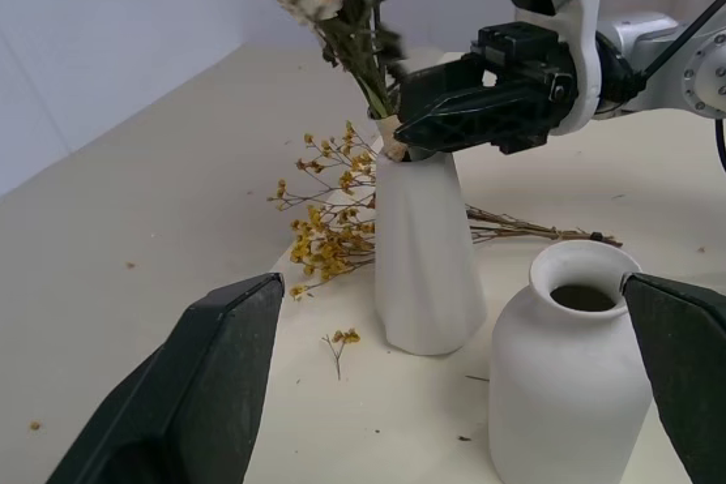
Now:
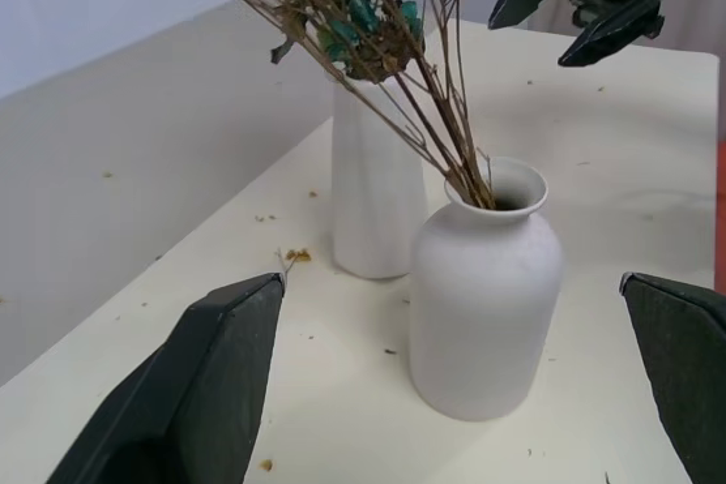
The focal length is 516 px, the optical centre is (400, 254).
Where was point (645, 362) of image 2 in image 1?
on the gripper
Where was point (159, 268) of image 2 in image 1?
hidden
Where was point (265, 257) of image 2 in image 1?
[312, 344]
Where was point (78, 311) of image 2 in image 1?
hidden
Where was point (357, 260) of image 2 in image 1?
[410, 337]
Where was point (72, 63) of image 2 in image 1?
[76, 144]
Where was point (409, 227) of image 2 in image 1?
[462, 299]
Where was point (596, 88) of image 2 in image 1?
hidden
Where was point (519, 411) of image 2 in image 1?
out of view
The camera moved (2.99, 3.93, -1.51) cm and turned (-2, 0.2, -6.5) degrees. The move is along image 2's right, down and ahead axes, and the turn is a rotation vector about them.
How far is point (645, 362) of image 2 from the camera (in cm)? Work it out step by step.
Match in image 1: it moves with the camera, so can't triangulate
Depth by eye ~ 9.7 cm
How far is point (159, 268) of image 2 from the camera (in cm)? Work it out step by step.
Match in image 1: hidden, so can't triangulate
Depth by eye ~ 38.1 cm
